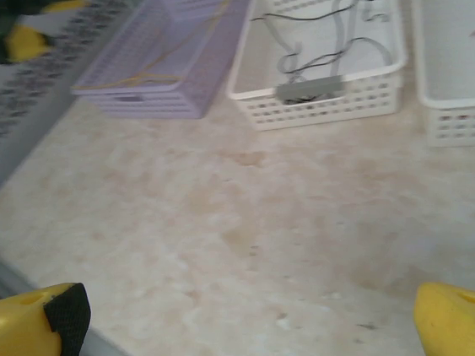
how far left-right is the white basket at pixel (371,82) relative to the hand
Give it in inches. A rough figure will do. From here, 5 in right.
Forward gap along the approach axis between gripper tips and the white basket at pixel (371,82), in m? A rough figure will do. Around 0.30 m forward.
